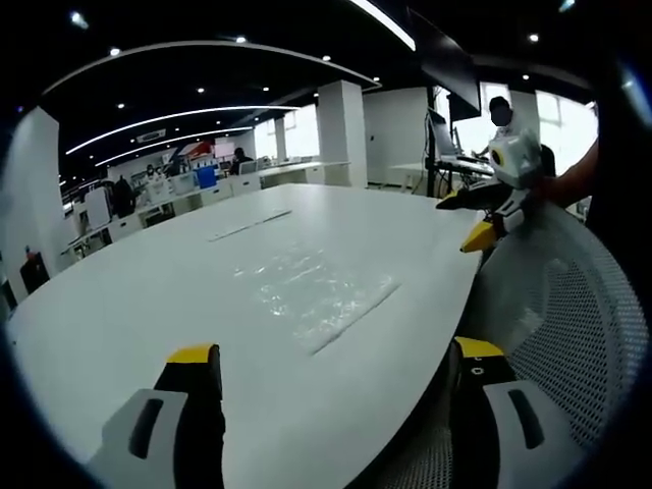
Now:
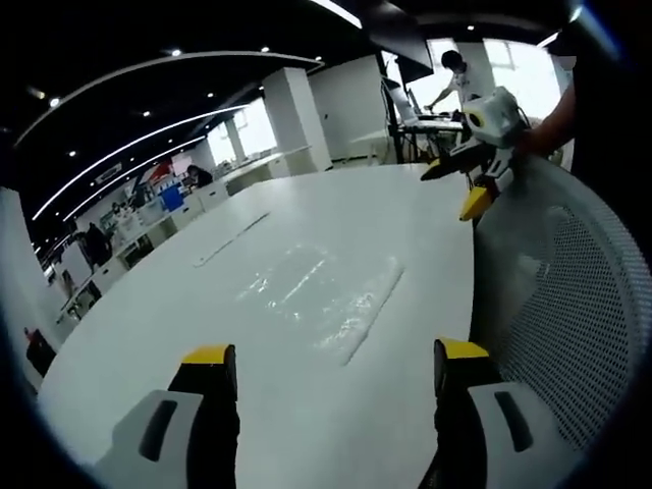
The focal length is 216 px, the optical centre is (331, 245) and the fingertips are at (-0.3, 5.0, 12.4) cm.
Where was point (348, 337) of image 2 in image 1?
[322, 333]
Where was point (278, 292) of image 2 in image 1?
[274, 281]
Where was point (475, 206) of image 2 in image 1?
[478, 239]
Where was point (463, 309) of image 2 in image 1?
[444, 334]
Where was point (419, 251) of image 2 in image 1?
[417, 275]
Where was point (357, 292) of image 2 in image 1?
[346, 297]
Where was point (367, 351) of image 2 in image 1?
[337, 350]
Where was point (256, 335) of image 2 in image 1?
[240, 315]
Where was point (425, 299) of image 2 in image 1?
[409, 317]
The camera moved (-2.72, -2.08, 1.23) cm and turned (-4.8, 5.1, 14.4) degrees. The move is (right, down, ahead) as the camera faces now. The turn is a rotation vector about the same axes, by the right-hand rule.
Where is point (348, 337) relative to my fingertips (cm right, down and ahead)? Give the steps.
In image 1: (322, 333)
Lens distortion: small
With the camera's turn undone = (322, 333) rotated by (4.8, -5.1, -14.4) degrees = (323, 315)
Disparity in x = 323 - 348 = -25 px
Pixels from centre = 323 - 331 = -8 px
Depth = (focal length * move right - pixels from centre * move ahead) / disparity = (216 * (-2.72) - (-8) * 1.23) / (-25) = (-587.52 - (-9.84)) / (-25) = -577.68 / (-25) = 23.1 cm
Right of the camera ~ 2.0 cm
Down from the camera ~ 10.6 cm
Offset = (right, down, depth) - fingertips = (2.0, 10.6, 23.1) - (-0.3, 5.0, 12.4) = (2.3, 5.6, 10.7) cm
Would the fingertips close on that exact spot? no
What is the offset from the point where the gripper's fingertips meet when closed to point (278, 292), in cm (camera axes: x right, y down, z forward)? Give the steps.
In image 1: (274, 281)
Lens distortion: small
With the camera's turn undone = (274, 281) rotated by (4.8, -5.1, -14.4) degrees = (263, 279)
Disparity in x = 263 - 278 = -15 px
Pixels from centre = 263 - 331 = -68 px
Depth = (focal length * move right - pixels from centre * move ahead) / disparity = (216 * (-2.72) - (-68) * 1.23) / (-15) = (-587.52 - (-83.64)) / (-15) = -503.88 / (-15) = 33.6 cm
Right of the camera ~ -8.5 cm
Down from the camera ~ 7.7 cm
Offset = (right, down, depth) - fingertips = (-8.5, 7.7, 33.6) - (-0.3, 5.0, 12.4) = (-8.2, 2.7, 21.2) cm
Would the fingertips close on that exact spot? no
